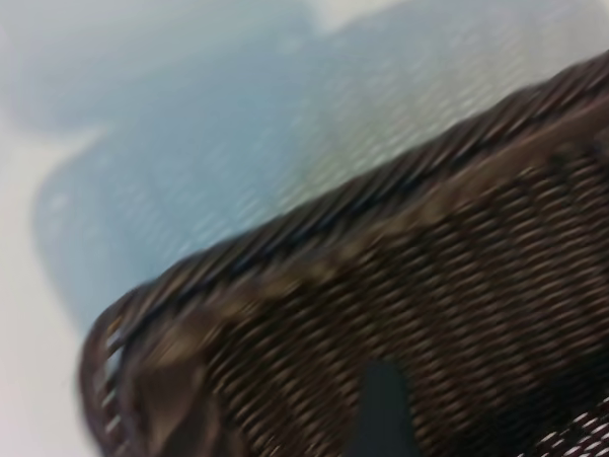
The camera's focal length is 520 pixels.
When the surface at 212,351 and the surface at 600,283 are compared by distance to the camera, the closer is the surface at 212,351.
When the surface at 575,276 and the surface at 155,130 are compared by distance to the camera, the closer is the surface at 155,130.
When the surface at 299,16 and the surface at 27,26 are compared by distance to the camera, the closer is the surface at 27,26.
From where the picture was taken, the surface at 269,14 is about 12.6 inches away.
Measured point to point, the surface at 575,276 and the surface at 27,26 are 14.4 inches apart.
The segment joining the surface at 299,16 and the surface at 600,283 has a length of 10.5 inches.
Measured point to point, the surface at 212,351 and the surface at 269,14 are 8.0 inches apart.
